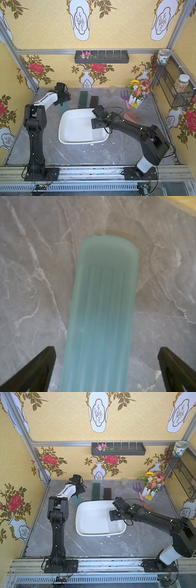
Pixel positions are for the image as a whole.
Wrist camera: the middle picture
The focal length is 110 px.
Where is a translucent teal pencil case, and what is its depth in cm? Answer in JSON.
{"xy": [103, 306], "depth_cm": 14.7}
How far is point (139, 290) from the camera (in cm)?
15.2
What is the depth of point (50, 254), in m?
0.147
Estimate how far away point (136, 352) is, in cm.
14.5
